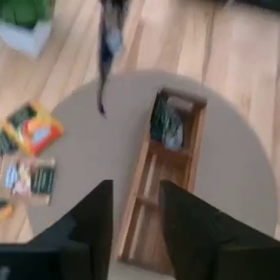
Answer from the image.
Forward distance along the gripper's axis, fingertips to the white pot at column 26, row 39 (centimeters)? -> 34.0 cm in the pointing direction.
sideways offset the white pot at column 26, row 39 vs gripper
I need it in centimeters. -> Approximately 14.5 cm left.
